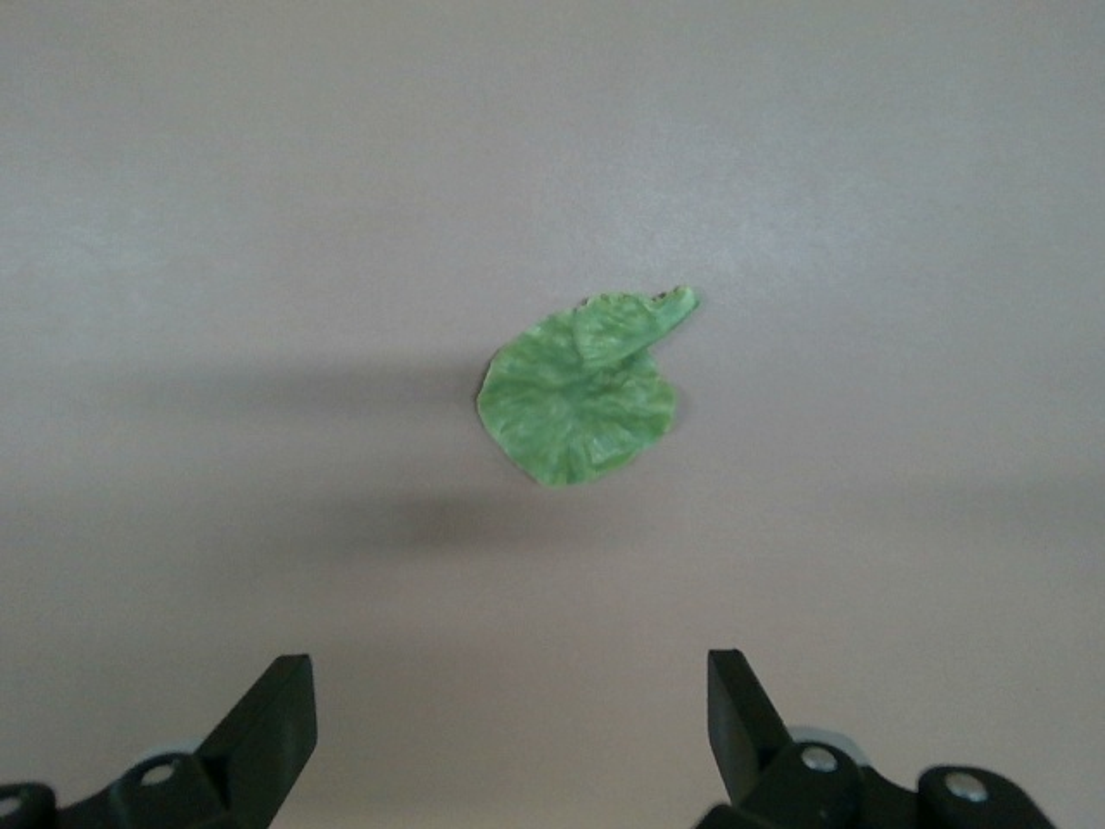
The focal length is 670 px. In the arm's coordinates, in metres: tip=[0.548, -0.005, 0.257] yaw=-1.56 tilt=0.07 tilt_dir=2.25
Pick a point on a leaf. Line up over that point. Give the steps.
Leaf: pixel (574, 401)
Where the gripper would land: (559, 445)
Gap right in the image ~ 0.010 m
Gap up in the image ~ 0.028 m
Image right, in the arm's axes = (cos(yaw), sin(yaw)) = (cos(-1.56), sin(-1.56)) = (0.011, -1.000)
Image up, in the arm's axes = (-sin(yaw), cos(yaw)) = (1.000, 0.011)
Move = gap right * image right + gap up * image up = 0.010 * (0.011, -1.000) + 0.028 * (1.000, 0.011) = (0.028, -0.010) m
Target = tip + move = (0.548, -0.005) + (0.028, -0.010) = (0.576, -0.015) m
Distance to move = sqrt(0.028**2 + (-0.010)**2) = 0.030 m
Lined up before the move (within 0.02 m)? 0.030 >= 0.02, so no
